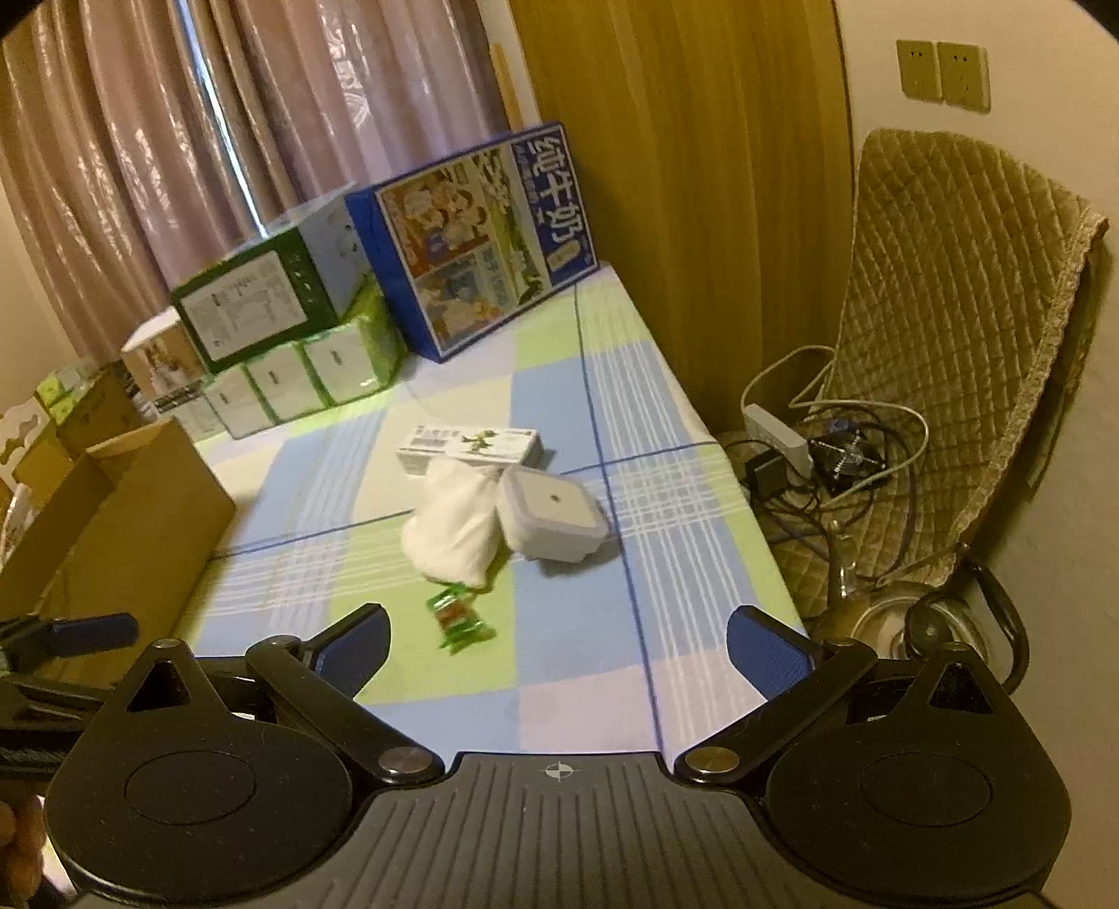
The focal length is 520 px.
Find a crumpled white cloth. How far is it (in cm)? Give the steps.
Location: (455, 521)
Opposite edges: (442, 582), (465, 464)
Size in pixels = √((465 − 442)² + (582 − 464)²) = 120 px
Physical size ≈ 8.5 cm
Depth = focal length × physical size ÷ size in pixels = 520 × 8.5 ÷ 120 = 36.8 cm
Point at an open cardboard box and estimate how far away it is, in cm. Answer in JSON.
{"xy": [118, 517], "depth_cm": 33.4}
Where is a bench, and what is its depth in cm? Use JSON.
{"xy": [580, 663], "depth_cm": 29.3}
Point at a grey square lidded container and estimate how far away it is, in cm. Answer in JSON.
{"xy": [553, 514], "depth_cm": 32.6}
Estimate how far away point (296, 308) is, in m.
0.517
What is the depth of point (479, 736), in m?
0.270
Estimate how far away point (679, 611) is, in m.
0.304
